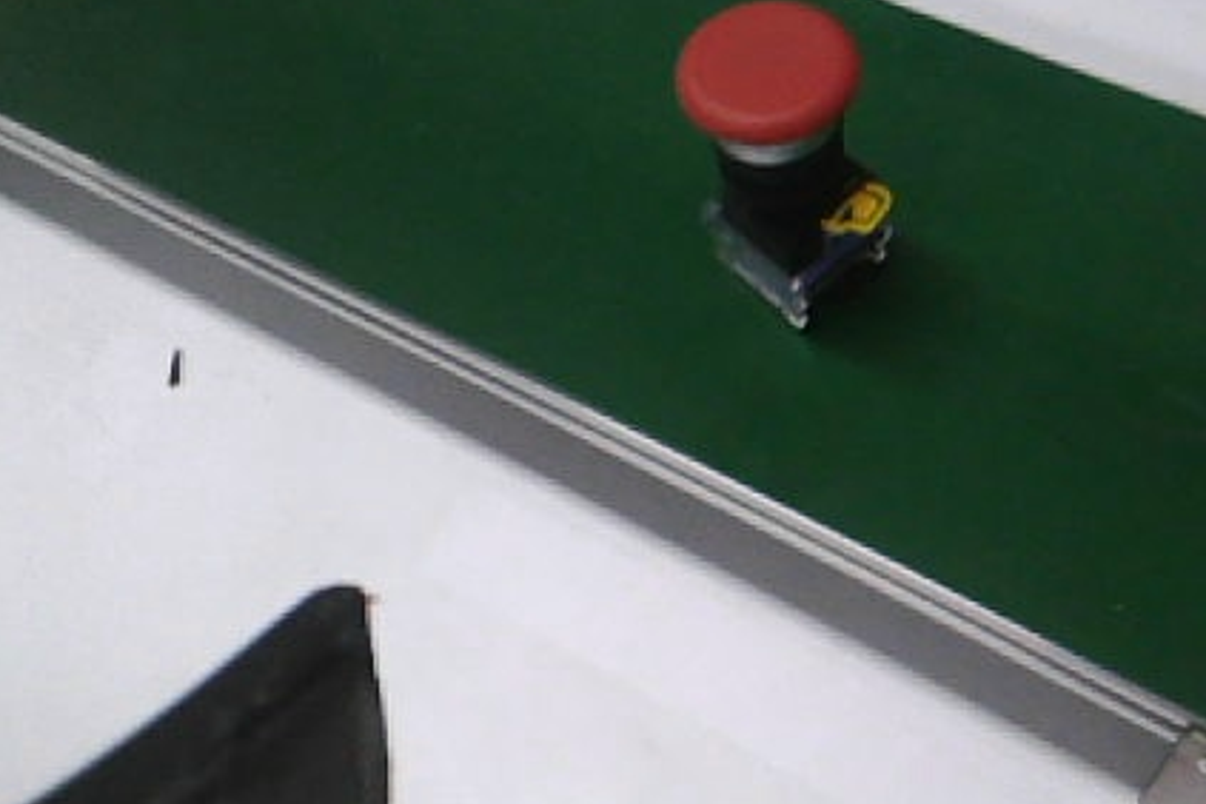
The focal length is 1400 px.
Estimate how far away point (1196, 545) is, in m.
0.305
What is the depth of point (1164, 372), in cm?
32.7
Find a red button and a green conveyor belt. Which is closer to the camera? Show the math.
Red button: pixel (771, 72), depth ≈ 29.0 cm
Green conveyor belt: pixel (1156, 343), depth ≈ 33.2 cm
Depths: 29.0 < 33.2
Closer: red button
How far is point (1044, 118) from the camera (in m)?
0.367
